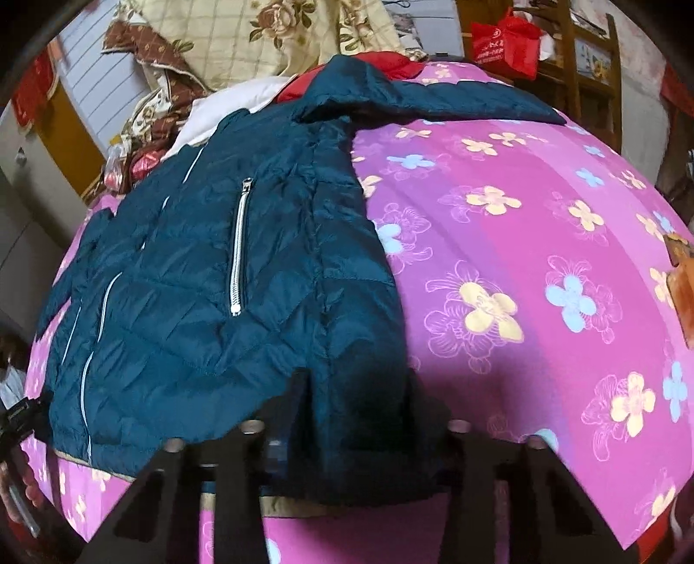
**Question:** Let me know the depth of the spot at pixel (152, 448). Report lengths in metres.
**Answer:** Estimated at 0.112 m.

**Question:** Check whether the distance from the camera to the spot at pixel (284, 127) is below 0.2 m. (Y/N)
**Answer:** N

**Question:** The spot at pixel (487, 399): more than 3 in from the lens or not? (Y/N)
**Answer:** Y

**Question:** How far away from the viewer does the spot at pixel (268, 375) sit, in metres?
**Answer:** 0.120 m from the camera.

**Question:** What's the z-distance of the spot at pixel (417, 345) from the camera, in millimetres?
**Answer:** Roughly 138 mm from the viewpoint.

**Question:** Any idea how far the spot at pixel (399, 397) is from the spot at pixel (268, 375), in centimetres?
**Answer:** Somewhere around 6.1 cm.

